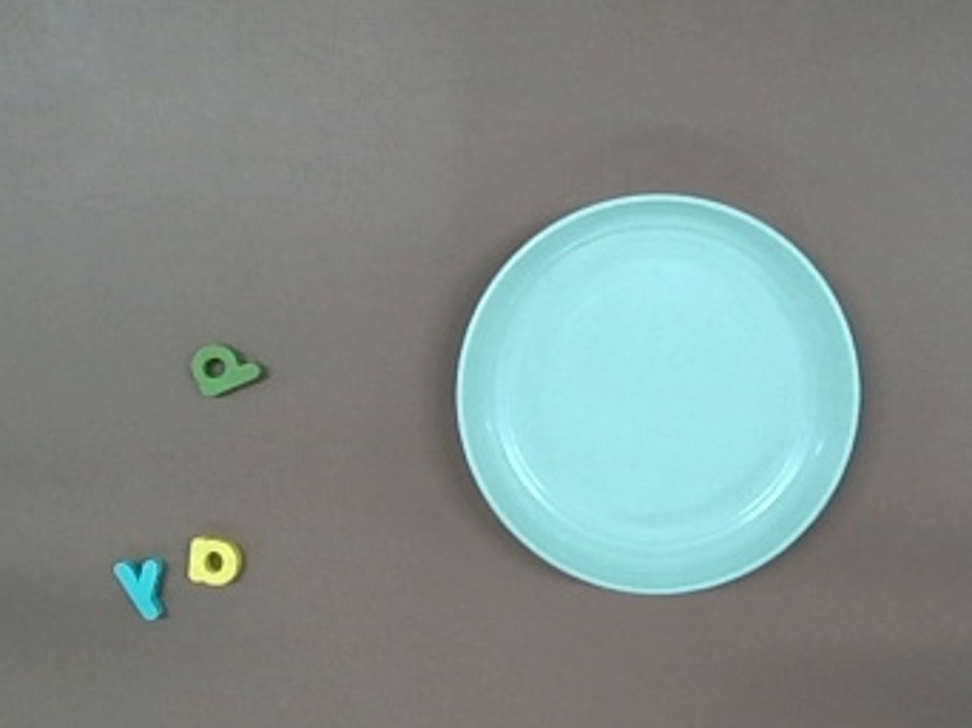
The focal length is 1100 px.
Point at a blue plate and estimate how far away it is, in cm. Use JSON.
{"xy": [655, 368], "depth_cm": 55.6}
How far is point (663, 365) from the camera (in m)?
0.56
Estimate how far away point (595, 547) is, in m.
0.56
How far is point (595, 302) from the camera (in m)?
0.55
